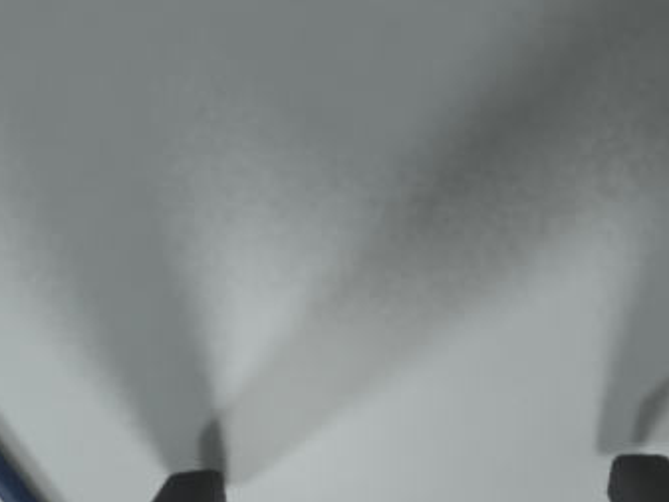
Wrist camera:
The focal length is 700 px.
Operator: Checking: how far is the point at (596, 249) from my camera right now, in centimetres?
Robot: 9.5 cm
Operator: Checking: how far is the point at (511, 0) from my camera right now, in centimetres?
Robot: 8.6 cm
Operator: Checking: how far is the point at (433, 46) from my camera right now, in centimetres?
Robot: 8.7 cm
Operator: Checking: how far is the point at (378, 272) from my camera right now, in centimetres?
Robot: 9.4 cm
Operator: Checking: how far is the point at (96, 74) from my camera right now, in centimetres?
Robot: 8.6 cm
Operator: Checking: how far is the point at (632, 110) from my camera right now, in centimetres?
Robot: 9.0 cm
